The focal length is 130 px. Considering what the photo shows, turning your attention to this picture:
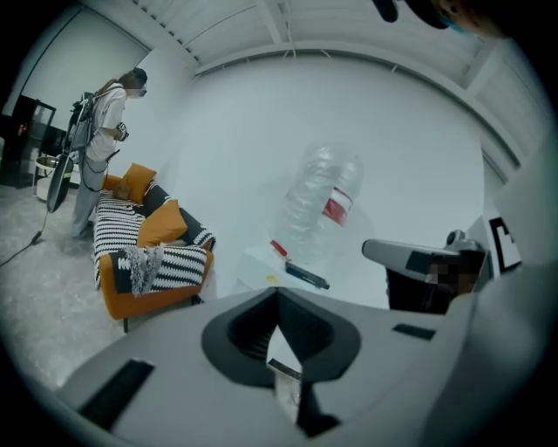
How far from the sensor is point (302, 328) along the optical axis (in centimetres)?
7.0

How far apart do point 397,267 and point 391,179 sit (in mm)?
744

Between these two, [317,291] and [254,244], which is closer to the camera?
[317,291]

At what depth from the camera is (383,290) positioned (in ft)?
1.77

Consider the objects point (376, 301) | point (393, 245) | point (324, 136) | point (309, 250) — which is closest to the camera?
point (393, 245)

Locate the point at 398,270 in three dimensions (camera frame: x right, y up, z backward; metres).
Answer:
(0.117, -0.046, -0.098)

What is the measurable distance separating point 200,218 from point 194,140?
0.85 meters

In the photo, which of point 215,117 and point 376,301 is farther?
point 215,117

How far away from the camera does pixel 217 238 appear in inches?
34.21

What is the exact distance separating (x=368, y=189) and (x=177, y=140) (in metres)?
1.98

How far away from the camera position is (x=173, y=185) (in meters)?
1.11

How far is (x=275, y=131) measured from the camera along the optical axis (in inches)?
31.87

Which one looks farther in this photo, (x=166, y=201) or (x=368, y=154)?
(x=166, y=201)

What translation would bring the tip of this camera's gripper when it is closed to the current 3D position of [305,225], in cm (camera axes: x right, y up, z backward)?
(7.8, 4.4, -31.2)

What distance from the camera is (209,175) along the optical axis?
0.95 metres

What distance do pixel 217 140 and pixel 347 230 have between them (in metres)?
1.21

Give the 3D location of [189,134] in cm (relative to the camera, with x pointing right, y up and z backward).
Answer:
(-99.4, 98.0, -113.4)

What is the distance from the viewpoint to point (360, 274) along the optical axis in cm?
58.6

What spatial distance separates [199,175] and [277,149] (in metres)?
0.71

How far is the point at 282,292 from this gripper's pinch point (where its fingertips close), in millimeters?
15

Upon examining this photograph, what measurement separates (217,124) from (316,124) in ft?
3.03

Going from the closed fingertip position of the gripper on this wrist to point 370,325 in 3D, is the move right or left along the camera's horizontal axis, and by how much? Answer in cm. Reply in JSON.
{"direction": "right", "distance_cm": 3.6}

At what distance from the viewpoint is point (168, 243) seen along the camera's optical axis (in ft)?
2.16

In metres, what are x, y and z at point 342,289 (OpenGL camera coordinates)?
(0.329, -0.347, -0.605)

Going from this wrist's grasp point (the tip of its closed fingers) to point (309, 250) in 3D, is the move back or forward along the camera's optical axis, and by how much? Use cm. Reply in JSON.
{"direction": "forward", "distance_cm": 32.3}

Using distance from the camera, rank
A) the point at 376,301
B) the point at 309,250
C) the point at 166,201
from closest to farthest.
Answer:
1. the point at 309,250
2. the point at 376,301
3. the point at 166,201

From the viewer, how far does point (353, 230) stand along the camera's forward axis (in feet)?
2.03
